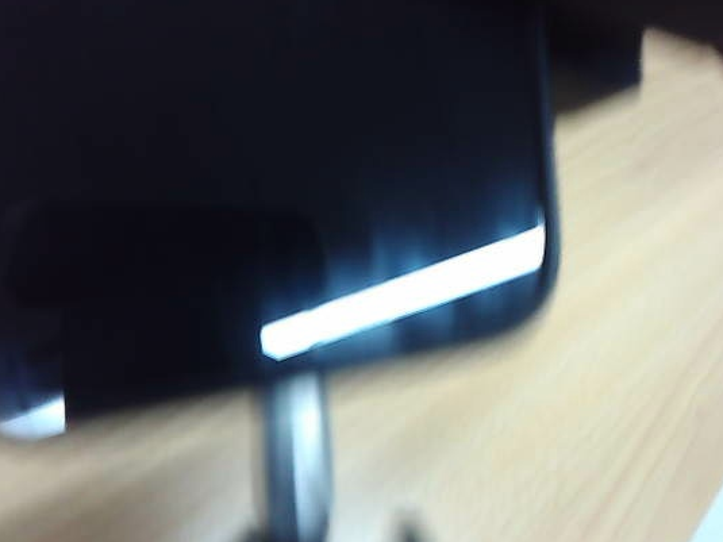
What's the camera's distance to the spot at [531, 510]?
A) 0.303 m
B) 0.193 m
B)
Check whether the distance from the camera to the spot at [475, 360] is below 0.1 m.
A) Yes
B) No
B)
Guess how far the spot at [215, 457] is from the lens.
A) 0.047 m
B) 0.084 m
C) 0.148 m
C)
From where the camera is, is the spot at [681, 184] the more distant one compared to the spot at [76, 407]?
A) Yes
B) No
A)
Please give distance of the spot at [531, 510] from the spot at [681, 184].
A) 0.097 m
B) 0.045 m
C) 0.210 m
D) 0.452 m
C)
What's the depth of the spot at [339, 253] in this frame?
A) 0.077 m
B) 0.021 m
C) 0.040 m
A)
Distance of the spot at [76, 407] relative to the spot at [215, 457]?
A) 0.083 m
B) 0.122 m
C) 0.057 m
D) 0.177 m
A)
